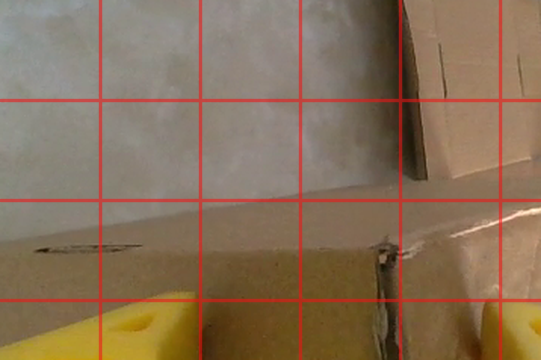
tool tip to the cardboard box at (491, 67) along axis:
37.1 centimetres
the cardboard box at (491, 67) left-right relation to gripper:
right
